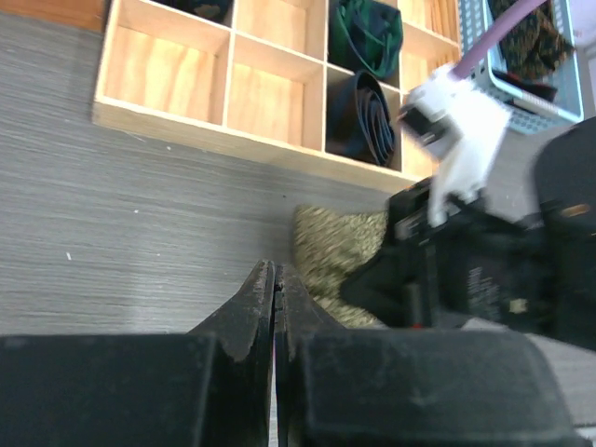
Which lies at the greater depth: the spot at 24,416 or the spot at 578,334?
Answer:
spot at 578,334
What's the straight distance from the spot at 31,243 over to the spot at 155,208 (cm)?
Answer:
10.6
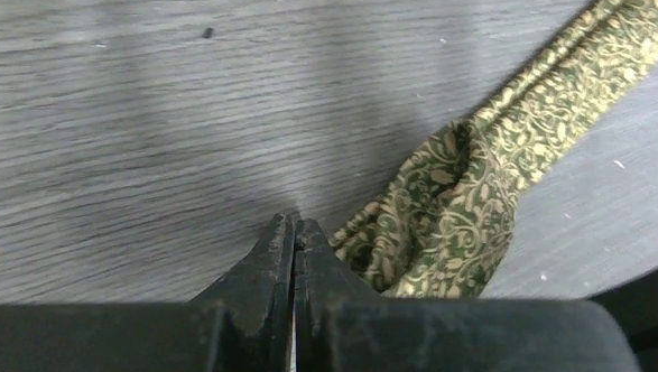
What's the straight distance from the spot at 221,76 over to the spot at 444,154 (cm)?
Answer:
7.8
